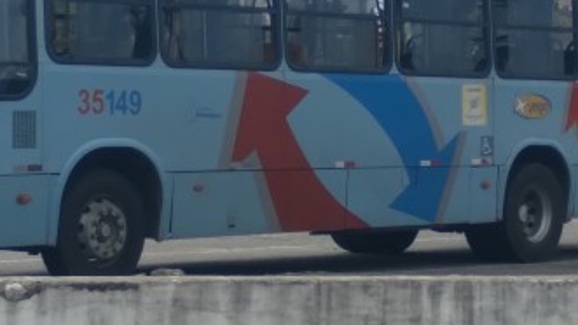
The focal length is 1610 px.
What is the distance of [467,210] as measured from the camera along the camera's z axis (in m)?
17.1

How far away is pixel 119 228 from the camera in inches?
538

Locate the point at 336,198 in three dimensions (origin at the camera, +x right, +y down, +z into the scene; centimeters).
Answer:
(46, 35, 1567)

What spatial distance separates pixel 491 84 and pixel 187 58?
4.25m

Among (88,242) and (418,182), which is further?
(418,182)

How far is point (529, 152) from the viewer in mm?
17858

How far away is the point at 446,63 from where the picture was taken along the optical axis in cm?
1689

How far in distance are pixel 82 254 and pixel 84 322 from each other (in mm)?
3745

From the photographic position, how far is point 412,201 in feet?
54.0

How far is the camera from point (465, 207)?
1703cm

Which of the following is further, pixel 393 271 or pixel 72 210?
pixel 393 271

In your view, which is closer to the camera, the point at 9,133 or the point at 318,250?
the point at 9,133

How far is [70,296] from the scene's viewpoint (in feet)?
31.8

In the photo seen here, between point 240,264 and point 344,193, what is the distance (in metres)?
2.35

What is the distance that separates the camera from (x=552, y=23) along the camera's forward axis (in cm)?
1808

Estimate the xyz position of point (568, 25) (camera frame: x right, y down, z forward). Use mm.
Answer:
(3134, -1542, 18229)

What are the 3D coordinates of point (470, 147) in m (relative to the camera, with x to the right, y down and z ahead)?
(1.91, -0.16, 17.13)

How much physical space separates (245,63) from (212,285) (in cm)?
515

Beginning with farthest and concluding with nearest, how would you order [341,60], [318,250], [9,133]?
1. [318,250]
2. [341,60]
3. [9,133]

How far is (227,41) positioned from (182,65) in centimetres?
64

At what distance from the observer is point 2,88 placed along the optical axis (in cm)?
1279

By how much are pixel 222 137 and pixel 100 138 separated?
1.49 metres

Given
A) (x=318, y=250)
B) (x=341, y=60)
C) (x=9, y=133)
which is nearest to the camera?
(x=9, y=133)
